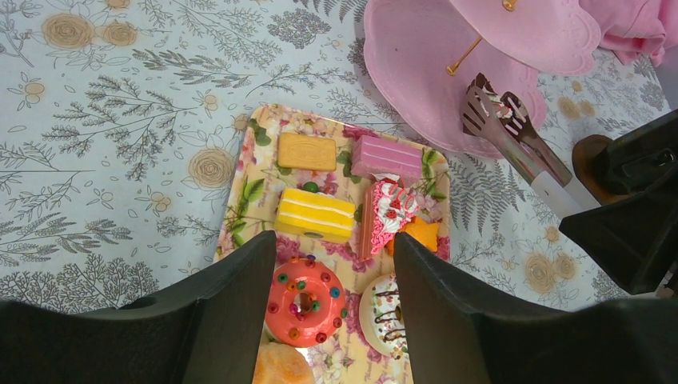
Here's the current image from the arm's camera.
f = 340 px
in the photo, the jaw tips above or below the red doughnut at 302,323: above
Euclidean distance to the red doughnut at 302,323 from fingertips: 134 millimeters
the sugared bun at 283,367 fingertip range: 142 millimeters
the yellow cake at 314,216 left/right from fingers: left 20 millimeters
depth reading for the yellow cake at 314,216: 289 millimeters
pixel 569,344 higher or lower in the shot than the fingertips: lower
